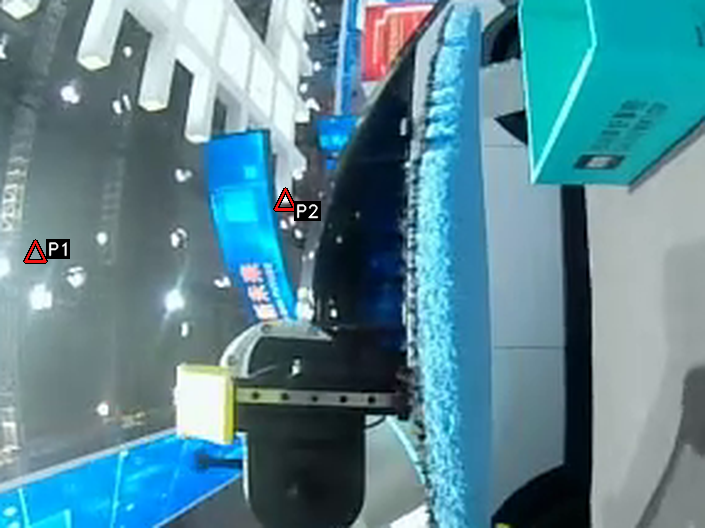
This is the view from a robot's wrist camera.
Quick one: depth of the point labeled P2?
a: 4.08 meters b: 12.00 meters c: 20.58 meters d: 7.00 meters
d
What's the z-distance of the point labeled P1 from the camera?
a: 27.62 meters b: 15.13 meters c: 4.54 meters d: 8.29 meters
c
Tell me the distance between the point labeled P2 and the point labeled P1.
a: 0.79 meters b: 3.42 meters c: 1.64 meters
b
